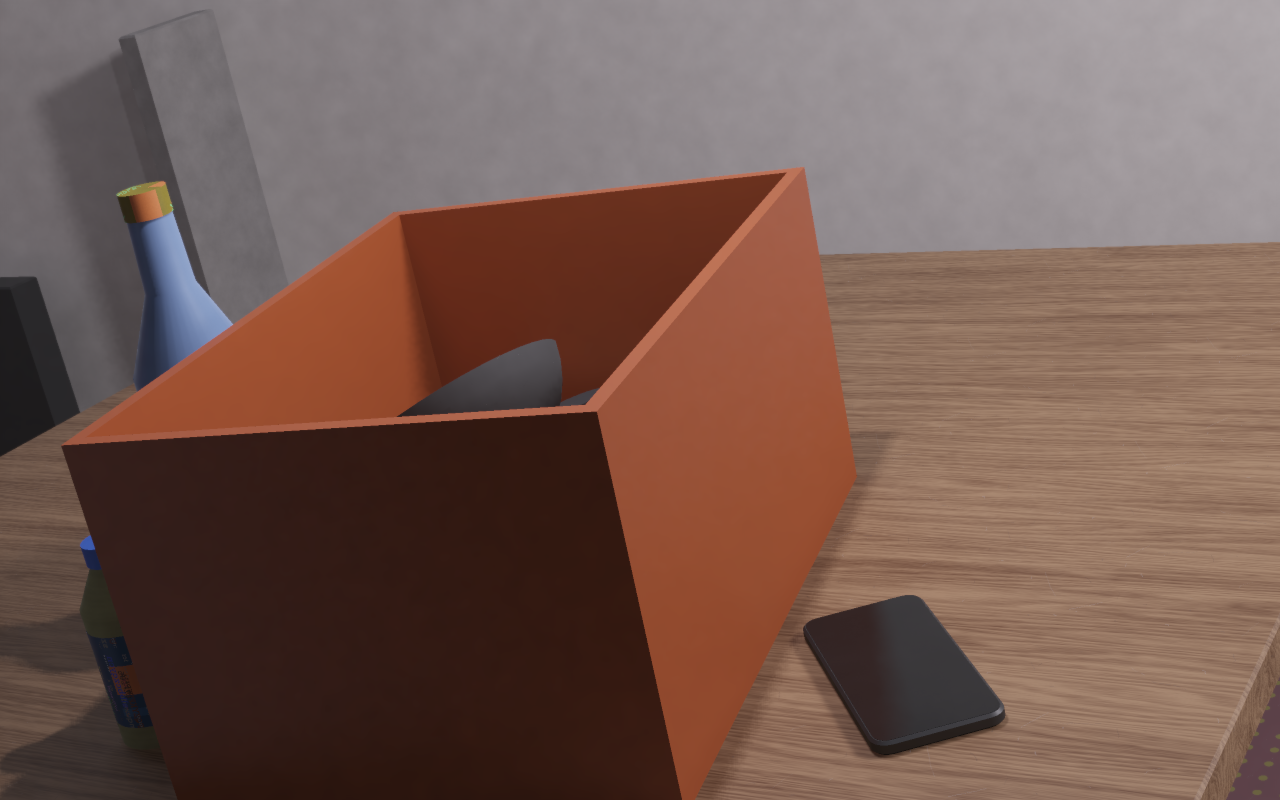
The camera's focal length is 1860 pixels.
### Okay, the point at (925, 501) versus the point at (267, 40): which one's closer to the camera?
point at (925, 501)

### Need to know the nearer one: the point at (1097, 25) or the phone at (902, 675).
phone at (902, 675)

### If I'm looking through this camera, how far away is the point at (754, 367) (inches)? Digits only.
42.3

### Determine whether the point at (123, 457) is located at a distance greater than 30 inches from the camera.
Yes

